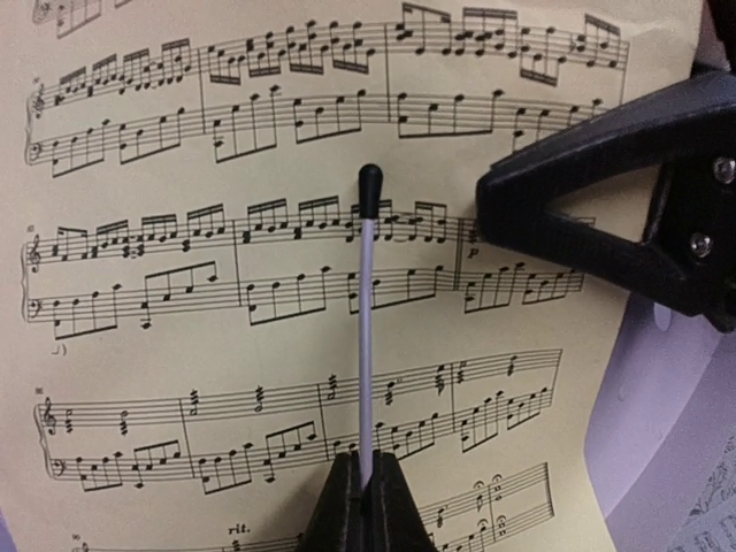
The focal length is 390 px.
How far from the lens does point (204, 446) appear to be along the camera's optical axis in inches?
3.85

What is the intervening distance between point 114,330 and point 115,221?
3.2cm

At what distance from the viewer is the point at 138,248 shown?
0.324 feet

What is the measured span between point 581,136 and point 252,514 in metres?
0.132

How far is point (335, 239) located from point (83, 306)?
7.7cm

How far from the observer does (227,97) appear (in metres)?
0.100

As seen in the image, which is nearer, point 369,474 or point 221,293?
point 369,474

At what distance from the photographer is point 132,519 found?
0.087m

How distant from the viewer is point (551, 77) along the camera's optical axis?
0.087m

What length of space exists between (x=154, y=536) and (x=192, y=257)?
0.284 feet

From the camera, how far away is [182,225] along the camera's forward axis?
10.1 centimetres

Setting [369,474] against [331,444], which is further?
[331,444]

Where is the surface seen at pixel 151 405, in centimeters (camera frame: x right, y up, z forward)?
(-6.1, -3.8, 9.6)

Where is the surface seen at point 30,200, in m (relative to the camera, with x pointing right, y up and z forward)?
(-0.106, 0.022, 0.091)

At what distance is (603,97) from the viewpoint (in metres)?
0.086

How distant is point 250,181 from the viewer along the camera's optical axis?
0.337ft

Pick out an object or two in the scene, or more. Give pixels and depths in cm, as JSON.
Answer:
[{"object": "sheet", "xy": [230, 299], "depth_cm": 10.3}]

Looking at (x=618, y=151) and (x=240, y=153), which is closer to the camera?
(x=618, y=151)
